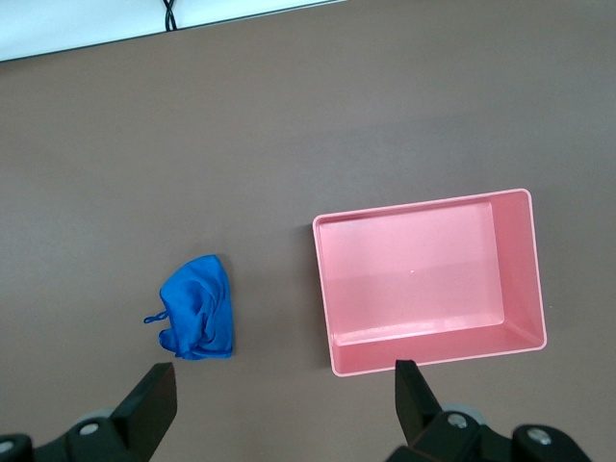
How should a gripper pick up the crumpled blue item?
Pinch a raised fold and lift gently.
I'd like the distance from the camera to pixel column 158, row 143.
around 25.3 inches
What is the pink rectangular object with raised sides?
It is an empty, open-topped bin.
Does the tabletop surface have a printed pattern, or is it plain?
Plain, with no printed pattern
